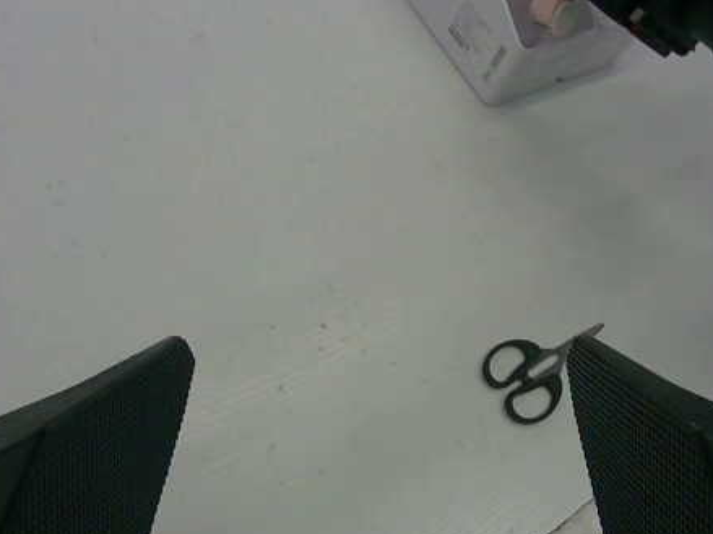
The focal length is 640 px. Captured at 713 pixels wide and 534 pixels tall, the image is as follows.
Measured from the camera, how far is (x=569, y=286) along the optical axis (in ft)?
1.586

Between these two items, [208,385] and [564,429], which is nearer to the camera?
[208,385]

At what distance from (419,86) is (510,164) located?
0.336 ft

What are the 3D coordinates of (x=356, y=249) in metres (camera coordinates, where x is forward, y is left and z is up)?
(0.452, -0.001, 0.012)

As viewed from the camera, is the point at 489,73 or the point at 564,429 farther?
the point at 489,73

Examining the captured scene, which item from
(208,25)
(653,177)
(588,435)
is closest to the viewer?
(588,435)

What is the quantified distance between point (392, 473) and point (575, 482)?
0.128 m

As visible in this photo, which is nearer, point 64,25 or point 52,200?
point 52,200

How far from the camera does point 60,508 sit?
0.320 feet

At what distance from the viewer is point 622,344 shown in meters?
0.470

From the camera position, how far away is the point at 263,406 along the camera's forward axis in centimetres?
38.7

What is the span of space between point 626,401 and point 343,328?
0.318 metres

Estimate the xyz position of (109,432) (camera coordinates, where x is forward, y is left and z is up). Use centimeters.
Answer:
(11.3, 4.3, -2.9)

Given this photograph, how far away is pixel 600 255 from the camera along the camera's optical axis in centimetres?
50.5

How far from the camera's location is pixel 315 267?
438 millimetres

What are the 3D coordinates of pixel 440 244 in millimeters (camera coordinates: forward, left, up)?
(471, -64, 17)

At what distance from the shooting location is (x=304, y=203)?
45.9 cm

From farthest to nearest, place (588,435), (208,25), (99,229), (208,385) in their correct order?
(208,25) → (99,229) → (208,385) → (588,435)

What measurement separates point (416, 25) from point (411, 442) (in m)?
0.375

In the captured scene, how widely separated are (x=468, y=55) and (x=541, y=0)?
0.078 meters

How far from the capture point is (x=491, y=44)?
51.0 cm

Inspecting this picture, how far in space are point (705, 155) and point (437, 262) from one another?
33.1cm

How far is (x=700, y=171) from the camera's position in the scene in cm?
58.5
